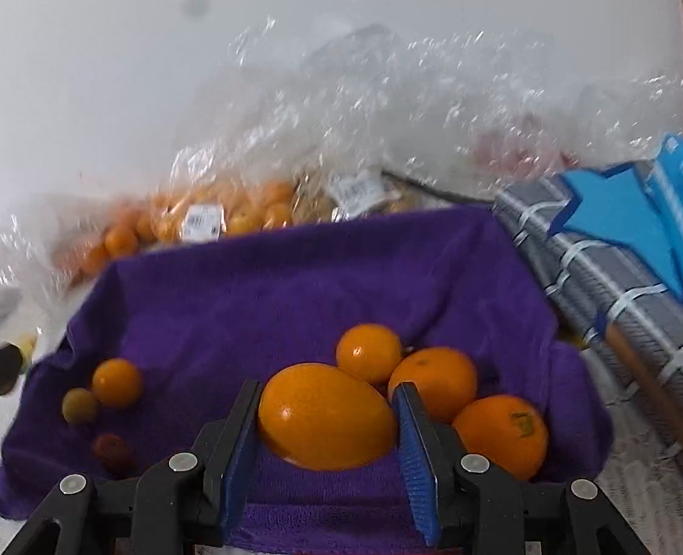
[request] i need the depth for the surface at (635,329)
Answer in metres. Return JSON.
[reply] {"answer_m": 0.140}
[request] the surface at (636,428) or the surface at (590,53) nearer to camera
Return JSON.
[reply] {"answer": "surface at (636,428)"}
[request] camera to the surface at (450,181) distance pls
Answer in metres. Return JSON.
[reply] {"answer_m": 0.295}
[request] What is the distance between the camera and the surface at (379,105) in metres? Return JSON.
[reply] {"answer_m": 0.334}
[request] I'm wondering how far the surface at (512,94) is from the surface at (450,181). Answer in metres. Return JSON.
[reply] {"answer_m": 0.131}
